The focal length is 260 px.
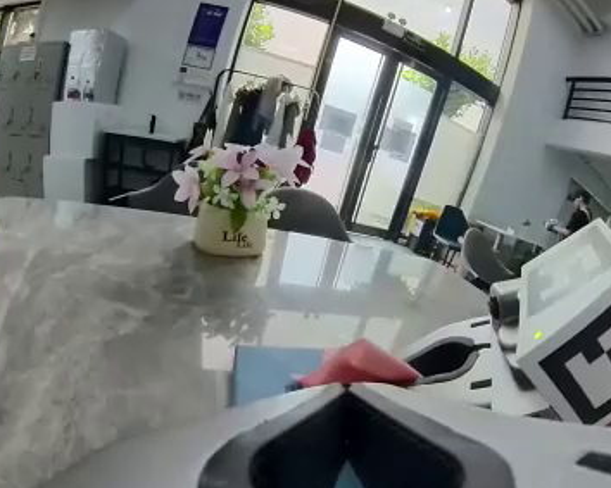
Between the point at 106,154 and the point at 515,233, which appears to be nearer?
the point at 106,154

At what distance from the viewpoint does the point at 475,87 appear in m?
2.928

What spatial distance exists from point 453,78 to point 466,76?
10.20 inches

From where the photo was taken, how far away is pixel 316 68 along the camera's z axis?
2728mm

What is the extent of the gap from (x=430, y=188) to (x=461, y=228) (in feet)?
3.002

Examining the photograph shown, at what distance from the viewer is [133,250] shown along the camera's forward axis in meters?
0.371

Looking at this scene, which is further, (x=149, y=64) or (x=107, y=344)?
(x=149, y=64)

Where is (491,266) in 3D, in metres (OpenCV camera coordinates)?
(0.973, 0.111, 1.161)

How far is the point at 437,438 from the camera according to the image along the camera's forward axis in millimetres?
55

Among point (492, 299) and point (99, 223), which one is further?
point (99, 223)

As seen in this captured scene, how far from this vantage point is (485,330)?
0.500ft

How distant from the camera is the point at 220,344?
0.245m

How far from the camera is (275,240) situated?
0.551 meters

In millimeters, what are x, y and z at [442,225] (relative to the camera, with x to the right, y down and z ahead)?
(1591, -237, 2773)

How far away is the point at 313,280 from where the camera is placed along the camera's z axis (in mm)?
416

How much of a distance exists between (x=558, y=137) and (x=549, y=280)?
4.974 meters

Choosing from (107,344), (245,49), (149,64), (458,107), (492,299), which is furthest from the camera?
(458,107)

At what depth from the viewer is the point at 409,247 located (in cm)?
338.2

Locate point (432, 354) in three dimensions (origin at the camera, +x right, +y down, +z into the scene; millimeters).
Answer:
(96, 85, 174)

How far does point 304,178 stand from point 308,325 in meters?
2.498

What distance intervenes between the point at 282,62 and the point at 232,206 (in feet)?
10.044

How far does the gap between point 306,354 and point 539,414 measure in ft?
0.669

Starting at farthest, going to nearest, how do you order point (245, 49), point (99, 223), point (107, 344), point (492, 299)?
point (245, 49) → point (99, 223) → point (107, 344) → point (492, 299)
